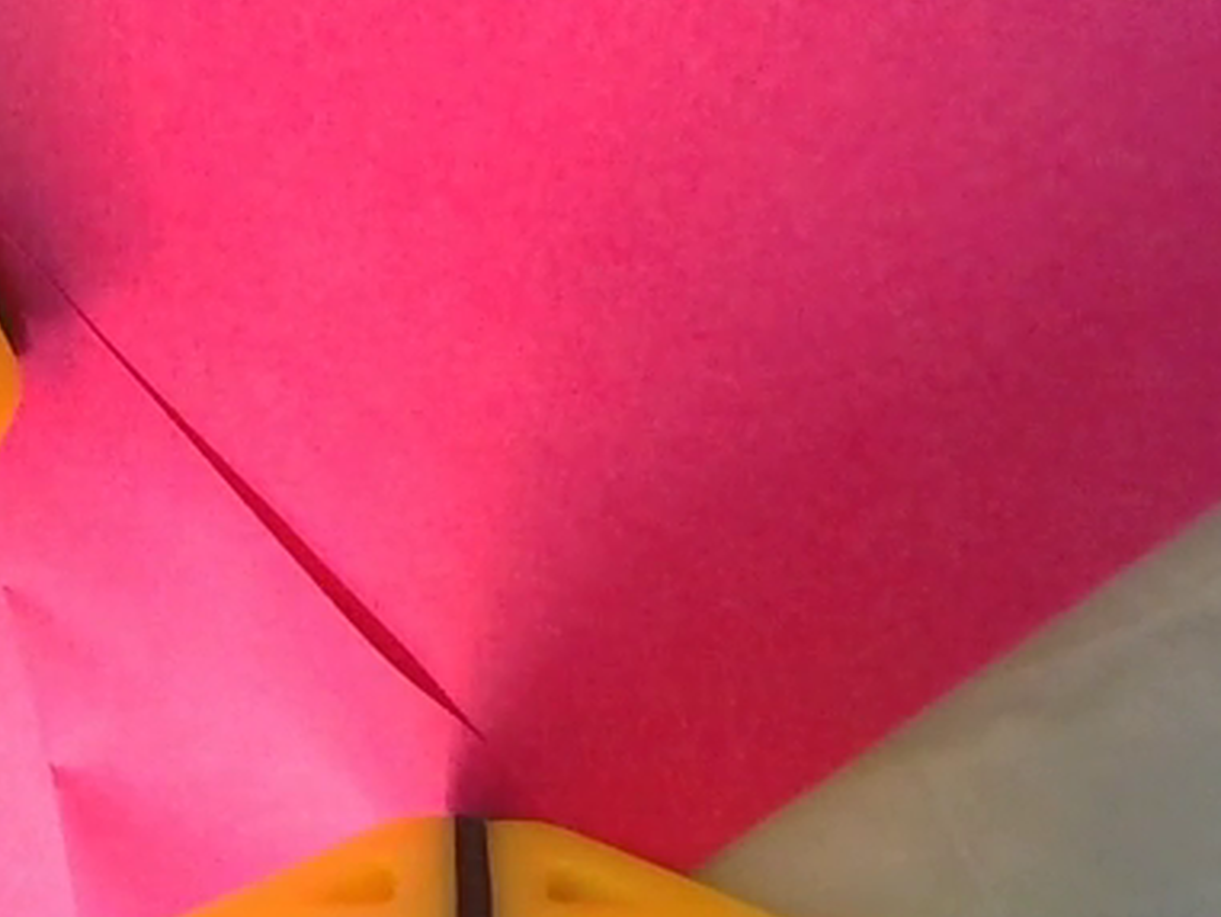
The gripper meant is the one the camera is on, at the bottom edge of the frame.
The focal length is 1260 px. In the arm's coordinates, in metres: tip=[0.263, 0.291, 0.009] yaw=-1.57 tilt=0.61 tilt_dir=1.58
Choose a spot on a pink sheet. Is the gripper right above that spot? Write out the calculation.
Pink sheet: at (713, 158)
Where the gripper would land: (486, 878)
Error right in the image ≈ 0.014 m
Error up in the image ≈ 0.056 m
Image right, in the arm's axes = (cos(yaw), sin(yaw)) = (cos(-1.57), sin(-1.57)) = (0.001, -1.000)
Image up, in the arm's axes = (-sin(yaw), cos(yaw)) = (1.000, 0.001)
Move = error right × image right + error up × image up = 0.014 × (0.001, -1.000) + 0.056 × (1.000, 0.001) = (0.056, -0.014) m
Goal = tip + move = (0.263, 0.291) + (0.056, -0.014) = (0.319, 0.277) m
Distance to move = √(0.056² + (-0.014)²) = 0.058 m
Lined up (within 0.02 m)? 0.058 ≥ 0.02, so no
